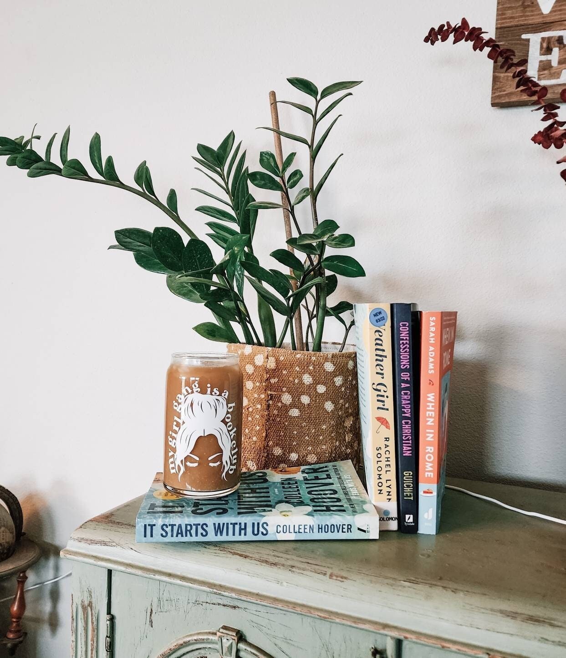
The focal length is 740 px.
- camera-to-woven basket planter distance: 71.4 cm
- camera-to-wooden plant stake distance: 80.0 cm
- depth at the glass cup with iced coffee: 64.0 cm
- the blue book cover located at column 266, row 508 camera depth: 62.3 cm
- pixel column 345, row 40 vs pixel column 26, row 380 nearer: pixel column 345, row 40
